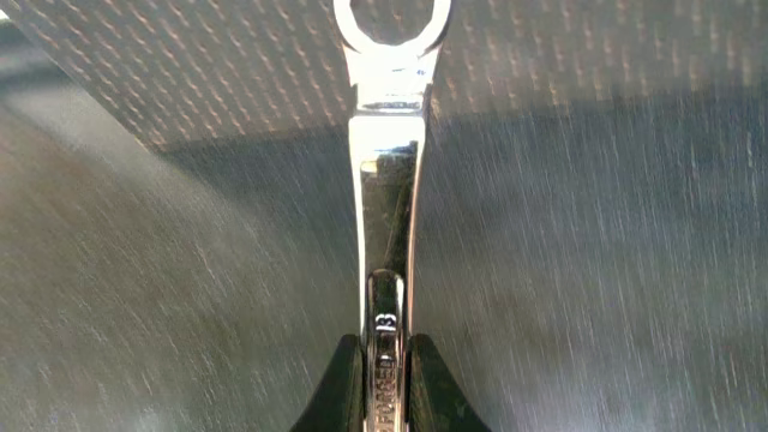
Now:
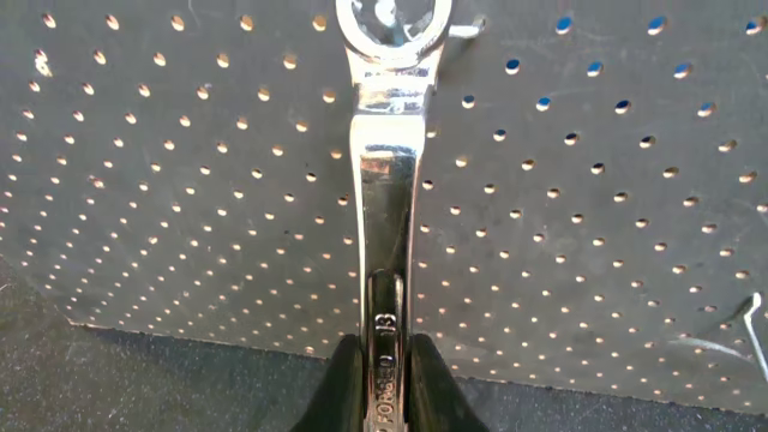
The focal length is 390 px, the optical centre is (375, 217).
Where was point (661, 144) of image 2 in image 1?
out of view
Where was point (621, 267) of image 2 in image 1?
out of view
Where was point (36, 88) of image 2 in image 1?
out of view
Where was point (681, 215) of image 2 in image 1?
out of view
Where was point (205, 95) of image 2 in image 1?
out of view
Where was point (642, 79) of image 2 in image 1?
out of view
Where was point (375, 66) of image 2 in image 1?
moved
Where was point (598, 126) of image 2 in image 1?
out of view
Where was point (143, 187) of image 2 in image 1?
out of view
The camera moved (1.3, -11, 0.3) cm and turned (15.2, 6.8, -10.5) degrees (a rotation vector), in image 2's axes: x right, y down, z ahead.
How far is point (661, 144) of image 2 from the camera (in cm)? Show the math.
In image 1: out of view, so can't triangulate
Estimated depth ≈ 13.7 cm
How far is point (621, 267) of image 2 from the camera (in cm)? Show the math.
In image 1: out of view, so can't triangulate
Estimated depth ≈ 17.9 cm
